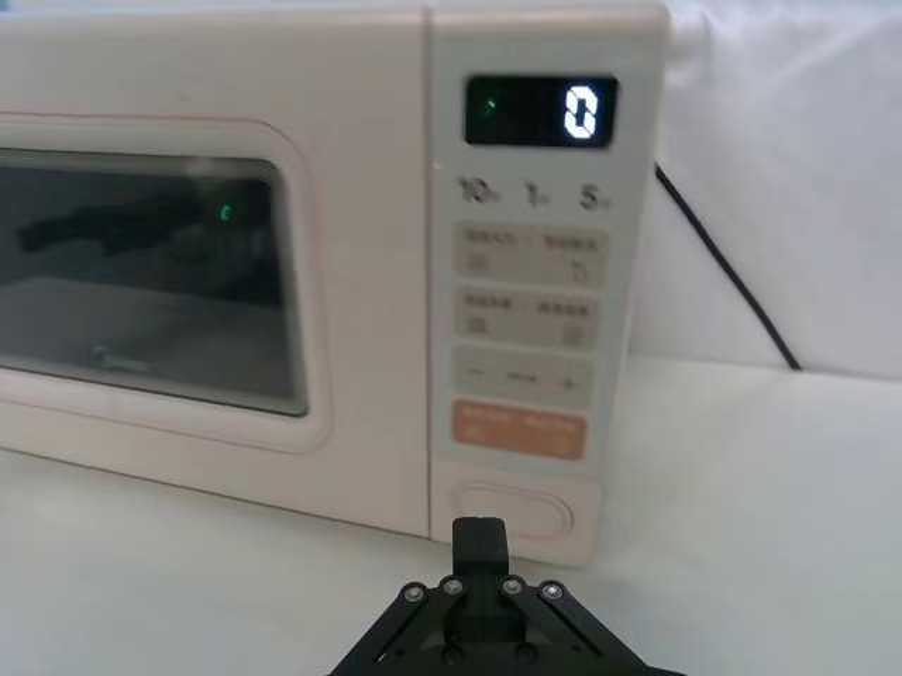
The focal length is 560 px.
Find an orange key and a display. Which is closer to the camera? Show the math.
Orange key: pixel (517, 430), depth: about 24.2 cm
Display: pixel (543, 114), depth: about 18.8 cm
Depths: 18.8 < 24.2
Closer to the camera: display
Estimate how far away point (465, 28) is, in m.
0.183
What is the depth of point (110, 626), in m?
0.255
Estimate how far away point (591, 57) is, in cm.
17.8
